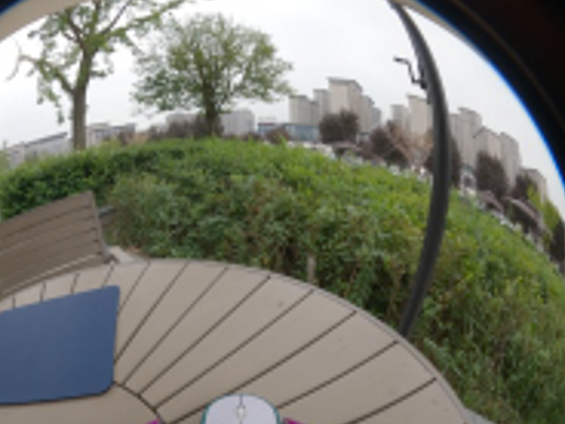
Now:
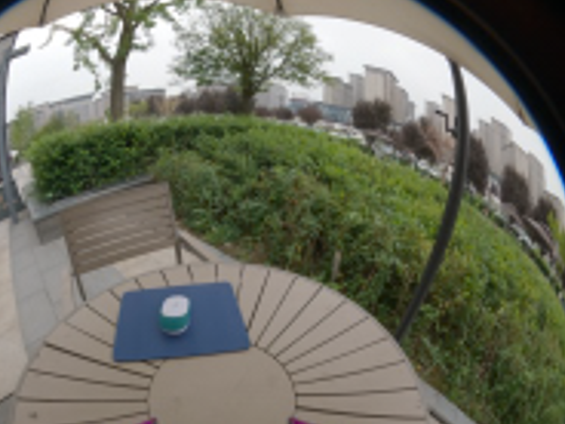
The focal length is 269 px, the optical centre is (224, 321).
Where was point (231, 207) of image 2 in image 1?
[191, 226]
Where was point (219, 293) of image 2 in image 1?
[97, 303]
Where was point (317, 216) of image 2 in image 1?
[284, 221]
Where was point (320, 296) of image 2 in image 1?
[266, 288]
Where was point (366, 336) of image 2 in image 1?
[357, 344]
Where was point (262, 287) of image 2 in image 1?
[168, 287]
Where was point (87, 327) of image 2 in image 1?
out of view
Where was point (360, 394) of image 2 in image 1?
out of view
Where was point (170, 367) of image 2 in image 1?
out of view
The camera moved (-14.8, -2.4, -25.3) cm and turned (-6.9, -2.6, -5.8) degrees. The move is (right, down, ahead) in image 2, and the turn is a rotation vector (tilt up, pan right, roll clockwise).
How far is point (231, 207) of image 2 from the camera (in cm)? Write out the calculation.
Same point in image 1: (191, 226)
Lens distortion: too large to triangulate
Estimated depth ≈ 223.1 cm
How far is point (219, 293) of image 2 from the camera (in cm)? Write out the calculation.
Same point in image 1: (97, 303)
Lens distortion: too large to triangulate
Estimated depth ≈ 60.5 cm
